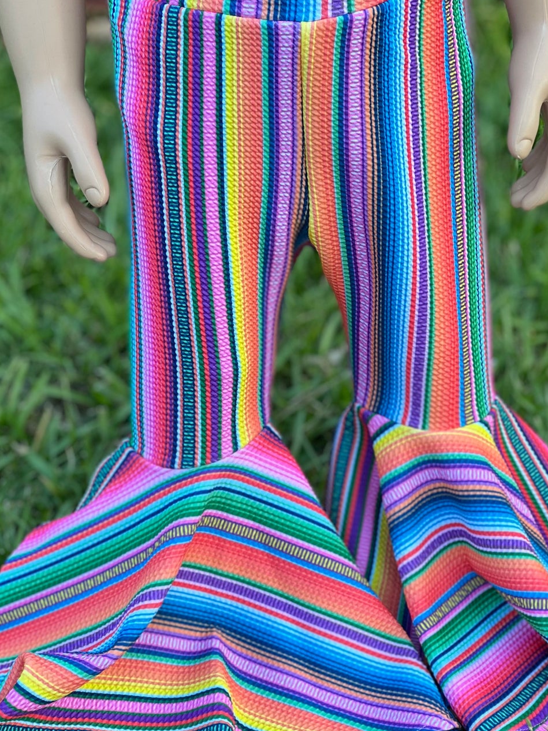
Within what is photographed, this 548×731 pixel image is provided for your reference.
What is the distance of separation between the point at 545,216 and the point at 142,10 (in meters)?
1.70

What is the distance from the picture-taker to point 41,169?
4.81 feet

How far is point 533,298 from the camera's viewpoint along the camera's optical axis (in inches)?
103

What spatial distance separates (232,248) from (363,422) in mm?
353

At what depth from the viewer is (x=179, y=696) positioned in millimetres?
1578

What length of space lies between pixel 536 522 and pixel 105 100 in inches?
84.7

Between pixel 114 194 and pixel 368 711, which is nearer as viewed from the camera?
pixel 368 711

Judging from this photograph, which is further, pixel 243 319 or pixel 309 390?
pixel 309 390

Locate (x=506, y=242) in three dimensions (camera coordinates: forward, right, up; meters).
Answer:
(2.75, 0.55, 0.29)

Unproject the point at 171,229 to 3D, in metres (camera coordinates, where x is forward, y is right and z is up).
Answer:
(1.47, -0.13, 0.17)

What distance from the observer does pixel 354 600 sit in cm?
162

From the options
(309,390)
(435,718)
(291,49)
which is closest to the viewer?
(291,49)

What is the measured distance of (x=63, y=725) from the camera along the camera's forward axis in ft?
5.12

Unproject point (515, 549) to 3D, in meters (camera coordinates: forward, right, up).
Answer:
(1.55, 0.32, -0.25)

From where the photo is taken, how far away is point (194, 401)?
1.55 metres

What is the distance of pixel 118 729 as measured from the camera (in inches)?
61.6

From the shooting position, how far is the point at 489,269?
2.74 meters

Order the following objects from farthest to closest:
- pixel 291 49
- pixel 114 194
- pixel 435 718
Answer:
pixel 114 194
pixel 435 718
pixel 291 49

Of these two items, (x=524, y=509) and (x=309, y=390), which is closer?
(x=524, y=509)

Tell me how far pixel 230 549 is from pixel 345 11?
2.37 ft

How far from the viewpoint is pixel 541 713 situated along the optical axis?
1.60 meters

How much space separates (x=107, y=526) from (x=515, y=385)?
949mm

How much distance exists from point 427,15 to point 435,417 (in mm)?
527
